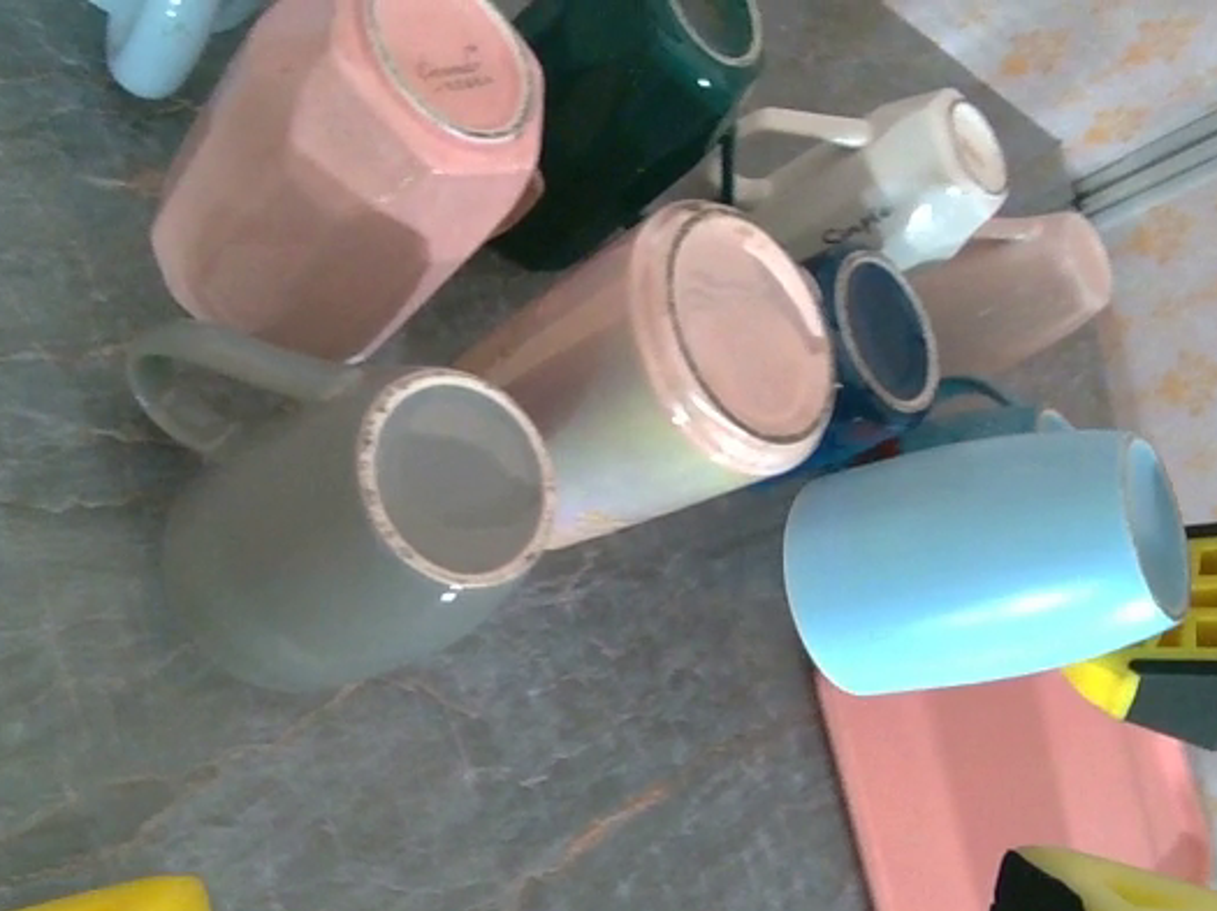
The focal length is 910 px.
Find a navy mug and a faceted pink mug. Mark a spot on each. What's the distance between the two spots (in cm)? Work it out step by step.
Navy mug: at (877, 337), depth ≈ 36.8 cm
Faceted pink mug: at (346, 163), depth ≈ 21.5 cm
Gap in the image plane ≈ 17.5 cm
Depth gap = 36.8 − 21.5 = 15.3 cm
Total distance = √(gap in the image plane² + depth gap²) = √(17.5² + 15.3²) = 23.2 cm
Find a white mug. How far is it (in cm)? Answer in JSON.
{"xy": [900, 175], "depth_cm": 39.6}
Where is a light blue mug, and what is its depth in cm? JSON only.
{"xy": [970, 564], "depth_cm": 27.5}
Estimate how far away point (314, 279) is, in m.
0.25
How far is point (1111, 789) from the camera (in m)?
0.60
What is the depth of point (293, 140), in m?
0.22
